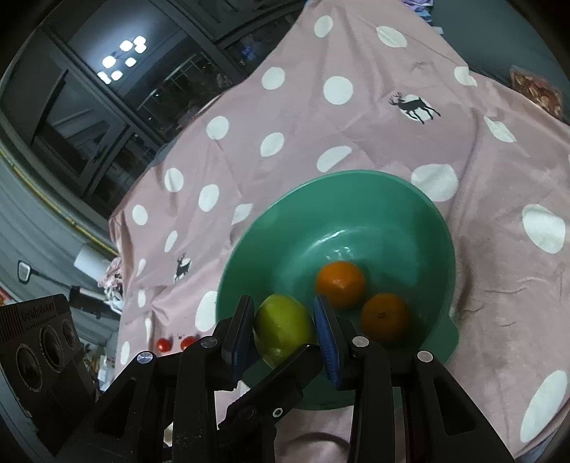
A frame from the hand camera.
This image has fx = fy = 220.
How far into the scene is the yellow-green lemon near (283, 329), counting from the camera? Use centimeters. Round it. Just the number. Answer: 10
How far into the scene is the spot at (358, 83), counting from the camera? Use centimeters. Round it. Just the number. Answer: 34
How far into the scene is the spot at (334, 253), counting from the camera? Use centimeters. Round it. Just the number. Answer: 25
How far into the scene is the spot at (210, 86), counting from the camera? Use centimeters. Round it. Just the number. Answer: 94
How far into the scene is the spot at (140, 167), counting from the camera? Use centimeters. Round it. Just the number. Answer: 107
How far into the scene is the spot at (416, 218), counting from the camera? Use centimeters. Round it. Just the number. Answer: 16
